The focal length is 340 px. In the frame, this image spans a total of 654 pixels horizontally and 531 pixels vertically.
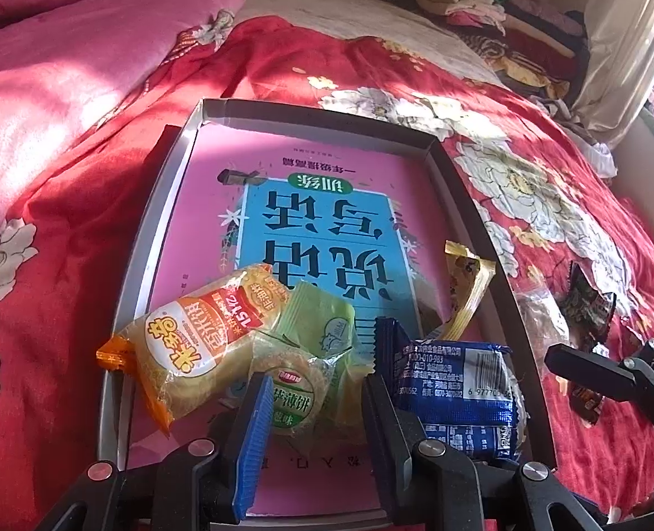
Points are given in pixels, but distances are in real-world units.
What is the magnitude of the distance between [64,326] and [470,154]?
1.375ft

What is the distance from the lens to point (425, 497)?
0.202 ft

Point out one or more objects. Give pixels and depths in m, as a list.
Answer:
- pink-and-blue book (316, 224): 0.236 m
- green packet (314, 316): 0.164 m
- shallow grey tray (480, 224): 0.241 m
- orange packet (193, 335): 0.133 m

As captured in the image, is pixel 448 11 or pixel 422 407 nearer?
pixel 422 407

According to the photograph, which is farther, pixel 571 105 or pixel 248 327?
pixel 571 105

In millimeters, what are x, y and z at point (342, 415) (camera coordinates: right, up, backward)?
(7, -64, -137)

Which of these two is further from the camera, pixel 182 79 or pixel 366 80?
pixel 366 80

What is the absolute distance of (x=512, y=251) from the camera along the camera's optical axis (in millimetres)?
274

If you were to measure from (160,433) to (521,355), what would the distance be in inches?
8.07

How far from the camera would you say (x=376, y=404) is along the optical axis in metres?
0.095

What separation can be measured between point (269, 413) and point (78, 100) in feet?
1.030

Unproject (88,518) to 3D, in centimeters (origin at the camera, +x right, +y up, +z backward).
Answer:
(-4.9, -5.0, -4.3)

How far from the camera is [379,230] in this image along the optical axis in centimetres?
24.7

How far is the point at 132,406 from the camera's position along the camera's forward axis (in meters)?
0.134

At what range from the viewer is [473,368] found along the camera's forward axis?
0.130 m

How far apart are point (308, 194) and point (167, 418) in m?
0.185

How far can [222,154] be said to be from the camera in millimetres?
256

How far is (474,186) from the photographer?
32.6cm
